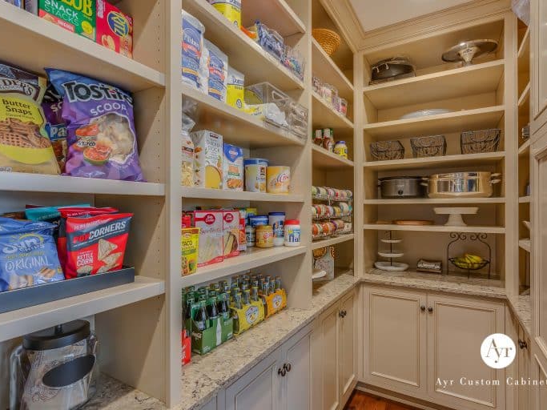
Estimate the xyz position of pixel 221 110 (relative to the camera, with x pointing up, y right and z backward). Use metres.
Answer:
(0.33, -0.18, -1.09)

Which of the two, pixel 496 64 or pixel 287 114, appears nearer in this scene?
pixel 287 114

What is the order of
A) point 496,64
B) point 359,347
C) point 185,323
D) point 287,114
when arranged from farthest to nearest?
point 359,347, point 496,64, point 287,114, point 185,323

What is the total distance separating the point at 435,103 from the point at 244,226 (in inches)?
82.7

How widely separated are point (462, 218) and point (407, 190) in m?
0.56

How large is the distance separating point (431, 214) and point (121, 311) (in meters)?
2.42

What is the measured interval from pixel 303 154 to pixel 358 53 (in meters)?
1.30

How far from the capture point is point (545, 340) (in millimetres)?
1073

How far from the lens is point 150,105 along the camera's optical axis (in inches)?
35.5

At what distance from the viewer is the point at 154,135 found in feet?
2.92

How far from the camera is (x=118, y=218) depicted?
2.67ft

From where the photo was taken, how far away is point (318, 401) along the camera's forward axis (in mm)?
1723

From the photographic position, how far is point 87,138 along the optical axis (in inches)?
30.1

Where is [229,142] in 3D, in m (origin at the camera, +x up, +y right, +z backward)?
(0.32, -0.23, -1.60)

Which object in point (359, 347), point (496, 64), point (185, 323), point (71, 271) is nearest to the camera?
point (71, 271)

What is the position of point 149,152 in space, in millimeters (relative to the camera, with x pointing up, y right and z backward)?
(152, -359, -900)

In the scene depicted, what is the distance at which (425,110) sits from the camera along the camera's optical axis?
2.52m

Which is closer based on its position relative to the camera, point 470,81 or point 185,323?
point 185,323

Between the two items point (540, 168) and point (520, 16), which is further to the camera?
point (520, 16)

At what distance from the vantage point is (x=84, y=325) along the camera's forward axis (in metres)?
0.88

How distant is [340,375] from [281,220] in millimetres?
1211

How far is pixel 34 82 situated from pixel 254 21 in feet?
3.80

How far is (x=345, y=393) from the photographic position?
2153 mm
